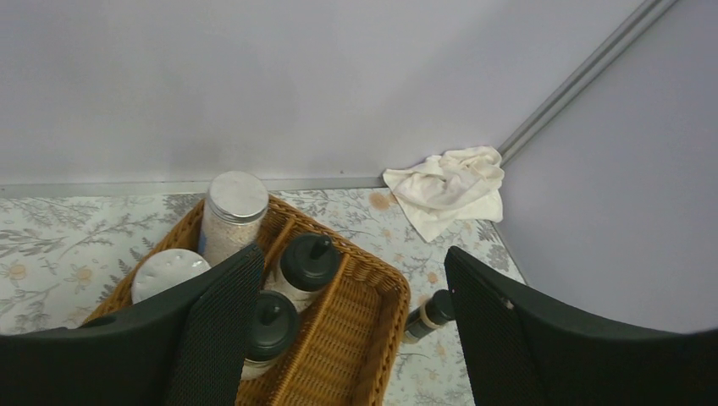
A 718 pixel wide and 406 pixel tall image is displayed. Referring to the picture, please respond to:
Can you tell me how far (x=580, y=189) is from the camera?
0.674 metres

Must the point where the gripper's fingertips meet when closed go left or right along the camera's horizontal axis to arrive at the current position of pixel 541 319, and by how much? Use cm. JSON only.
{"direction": "right", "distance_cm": 4.0}

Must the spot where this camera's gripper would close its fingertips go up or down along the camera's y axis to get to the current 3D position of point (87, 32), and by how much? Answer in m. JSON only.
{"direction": "up", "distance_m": 0.177}

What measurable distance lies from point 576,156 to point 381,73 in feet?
1.404

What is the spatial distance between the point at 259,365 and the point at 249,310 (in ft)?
0.858

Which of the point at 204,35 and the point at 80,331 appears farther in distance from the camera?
the point at 204,35

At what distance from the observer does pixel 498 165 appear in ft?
2.530

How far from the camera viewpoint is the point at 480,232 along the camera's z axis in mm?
730

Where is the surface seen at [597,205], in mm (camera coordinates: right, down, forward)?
(428, -2, 652)

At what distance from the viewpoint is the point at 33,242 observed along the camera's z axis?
15.71 inches

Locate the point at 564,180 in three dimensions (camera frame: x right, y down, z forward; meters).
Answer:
(0.393, -0.051, 0.699)

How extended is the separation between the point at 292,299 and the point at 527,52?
0.501 metres

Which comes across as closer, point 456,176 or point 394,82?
point 394,82

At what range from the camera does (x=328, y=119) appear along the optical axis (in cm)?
53.4

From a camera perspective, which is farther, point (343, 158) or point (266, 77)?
point (343, 158)

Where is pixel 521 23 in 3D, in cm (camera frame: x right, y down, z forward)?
(22.4, -25.7, 50.4)

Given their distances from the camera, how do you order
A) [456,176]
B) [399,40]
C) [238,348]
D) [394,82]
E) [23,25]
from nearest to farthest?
[238,348] < [23,25] < [399,40] < [394,82] < [456,176]

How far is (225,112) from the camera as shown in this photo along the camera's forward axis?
45.9 cm

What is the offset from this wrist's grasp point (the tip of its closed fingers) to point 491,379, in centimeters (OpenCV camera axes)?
(3.8, 2.8, -5.1)

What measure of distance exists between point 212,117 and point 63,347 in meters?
0.454

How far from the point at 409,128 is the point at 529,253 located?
389 mm

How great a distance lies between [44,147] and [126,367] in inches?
19.00

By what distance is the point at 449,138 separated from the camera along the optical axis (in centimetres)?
69.3

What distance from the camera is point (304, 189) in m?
0.613

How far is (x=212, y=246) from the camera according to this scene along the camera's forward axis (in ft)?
1.261

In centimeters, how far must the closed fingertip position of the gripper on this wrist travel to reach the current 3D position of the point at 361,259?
35.2

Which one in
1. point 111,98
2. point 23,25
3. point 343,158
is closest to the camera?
point 23,25
